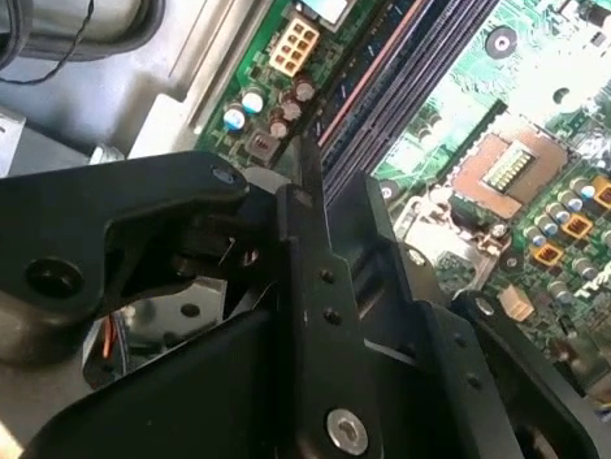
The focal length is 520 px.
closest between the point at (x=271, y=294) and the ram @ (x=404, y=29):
the point at (x=271, y=294)
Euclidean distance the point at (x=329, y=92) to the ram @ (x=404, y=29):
4 cm
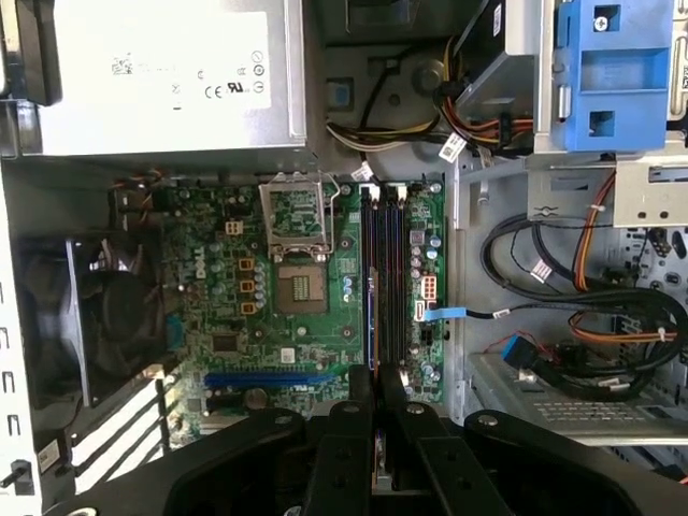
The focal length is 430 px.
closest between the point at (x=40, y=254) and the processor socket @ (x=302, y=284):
the point at (x=40, y=254)
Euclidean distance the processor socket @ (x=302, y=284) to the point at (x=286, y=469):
25 cm
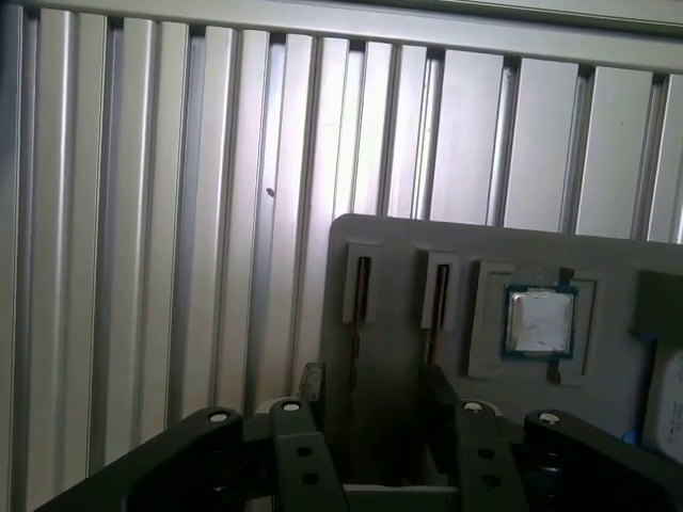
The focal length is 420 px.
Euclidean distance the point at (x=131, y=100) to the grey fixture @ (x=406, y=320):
18 cm
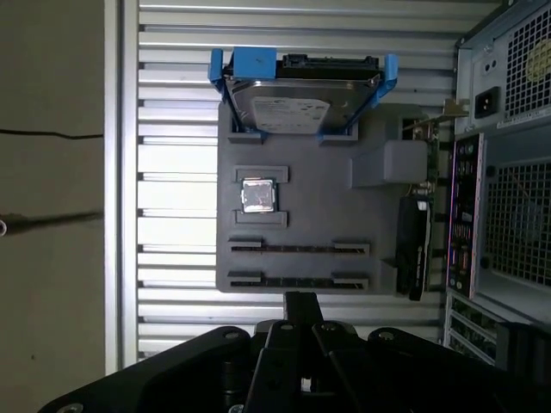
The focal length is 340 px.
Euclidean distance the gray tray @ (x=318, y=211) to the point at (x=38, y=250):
119 cm
